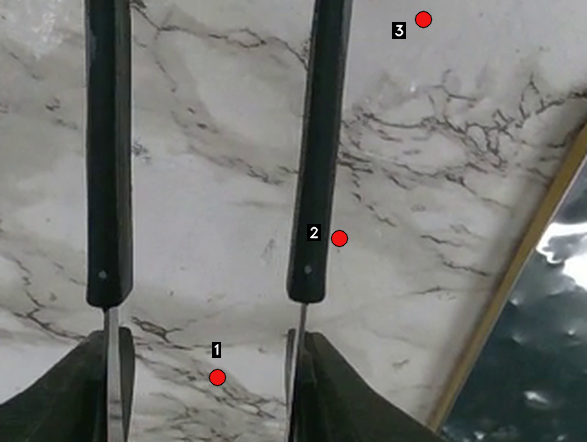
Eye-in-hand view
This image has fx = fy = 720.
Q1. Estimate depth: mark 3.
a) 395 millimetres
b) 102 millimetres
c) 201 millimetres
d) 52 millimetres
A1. c

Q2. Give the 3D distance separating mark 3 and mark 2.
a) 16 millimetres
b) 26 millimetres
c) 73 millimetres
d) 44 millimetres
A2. c

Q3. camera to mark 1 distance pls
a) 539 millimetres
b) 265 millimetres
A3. b

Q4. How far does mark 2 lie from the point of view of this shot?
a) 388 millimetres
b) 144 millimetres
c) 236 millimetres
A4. c

